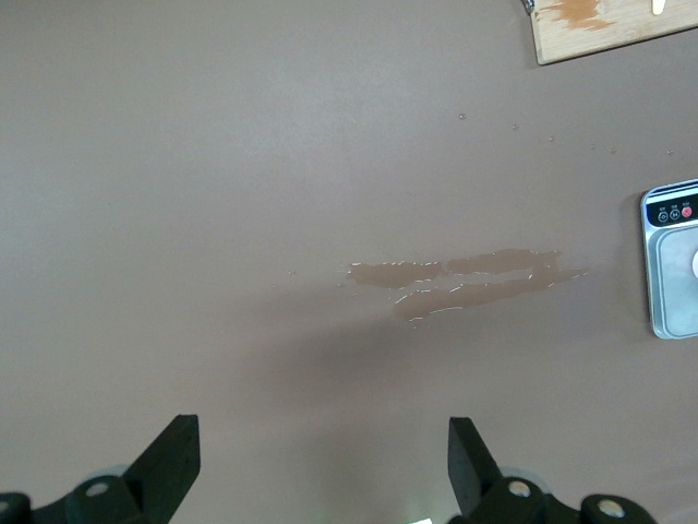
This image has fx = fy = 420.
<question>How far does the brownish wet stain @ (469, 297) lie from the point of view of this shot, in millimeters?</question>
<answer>571</answer>
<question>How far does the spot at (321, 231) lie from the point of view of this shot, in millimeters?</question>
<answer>555</answer>
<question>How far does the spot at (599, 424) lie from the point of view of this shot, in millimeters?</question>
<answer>607</answer>
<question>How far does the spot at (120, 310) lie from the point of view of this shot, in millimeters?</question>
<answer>578</answer>
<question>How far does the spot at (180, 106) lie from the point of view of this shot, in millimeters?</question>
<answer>525</answer>
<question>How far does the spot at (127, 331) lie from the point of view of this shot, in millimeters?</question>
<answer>584</answer>
